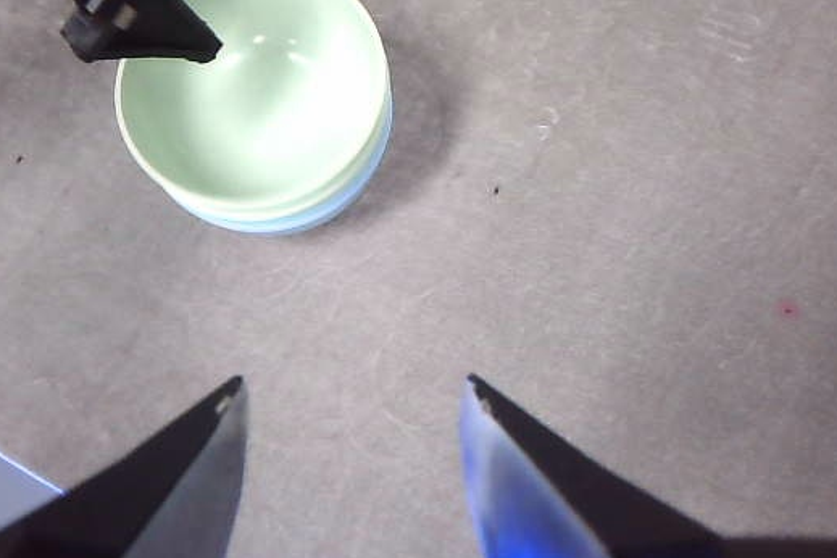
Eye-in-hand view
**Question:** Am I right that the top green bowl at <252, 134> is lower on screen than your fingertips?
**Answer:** No.

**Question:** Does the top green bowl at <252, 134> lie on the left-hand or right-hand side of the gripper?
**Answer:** Left.

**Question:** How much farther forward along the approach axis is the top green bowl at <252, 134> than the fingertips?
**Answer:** 12.3 inches.

